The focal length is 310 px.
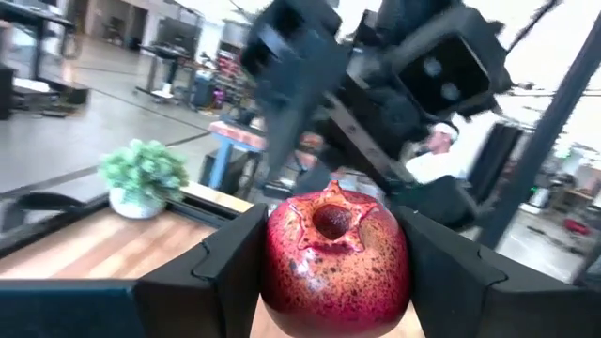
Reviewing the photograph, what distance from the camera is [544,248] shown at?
449.0 centimetres

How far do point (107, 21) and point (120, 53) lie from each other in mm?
559

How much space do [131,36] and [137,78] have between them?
0.74 metres

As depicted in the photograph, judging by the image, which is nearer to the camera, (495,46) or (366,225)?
(366,225)

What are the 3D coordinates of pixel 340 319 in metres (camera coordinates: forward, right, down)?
(0.079, 0.010, 0.038)

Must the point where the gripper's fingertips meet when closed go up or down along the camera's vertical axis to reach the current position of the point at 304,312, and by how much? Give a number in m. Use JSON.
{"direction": "down", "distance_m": 0.018}

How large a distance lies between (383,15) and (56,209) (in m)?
0.57

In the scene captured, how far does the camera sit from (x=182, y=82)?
551.4 cm

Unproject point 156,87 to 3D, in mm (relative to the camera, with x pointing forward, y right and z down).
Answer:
(5534, -2673, -1539)

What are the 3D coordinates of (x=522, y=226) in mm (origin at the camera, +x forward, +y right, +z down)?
(5025, 3675, 916)

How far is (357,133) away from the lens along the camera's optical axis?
194 mm

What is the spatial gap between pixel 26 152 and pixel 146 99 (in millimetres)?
3050

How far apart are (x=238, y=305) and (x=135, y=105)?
227.05 inches

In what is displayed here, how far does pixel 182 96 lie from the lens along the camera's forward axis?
5.55 m

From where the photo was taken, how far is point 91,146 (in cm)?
303.6

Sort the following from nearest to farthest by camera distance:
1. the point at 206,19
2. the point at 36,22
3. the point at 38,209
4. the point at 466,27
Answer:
1. the point at 466,27
2. the point at 38,209
3. the point at 36,22
4. the point at 206,19

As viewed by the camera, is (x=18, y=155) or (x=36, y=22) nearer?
(x=18, y=155)

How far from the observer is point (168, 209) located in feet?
2.17

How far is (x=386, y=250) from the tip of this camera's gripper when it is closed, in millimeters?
29

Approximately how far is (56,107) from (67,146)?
4.126ft

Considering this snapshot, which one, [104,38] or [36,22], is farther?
[104,38]

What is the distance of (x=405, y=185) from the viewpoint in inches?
7.88

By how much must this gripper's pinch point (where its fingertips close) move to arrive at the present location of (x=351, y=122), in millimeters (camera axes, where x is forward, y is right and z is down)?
(82, 21, -50)

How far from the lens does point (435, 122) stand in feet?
0.64

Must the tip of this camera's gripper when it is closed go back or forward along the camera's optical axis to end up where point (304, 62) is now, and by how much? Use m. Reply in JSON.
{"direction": "forward", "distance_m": 0.047}

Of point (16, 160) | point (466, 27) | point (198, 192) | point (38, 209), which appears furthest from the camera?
point (16, 160)

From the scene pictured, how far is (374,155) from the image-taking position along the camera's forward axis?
0.20m
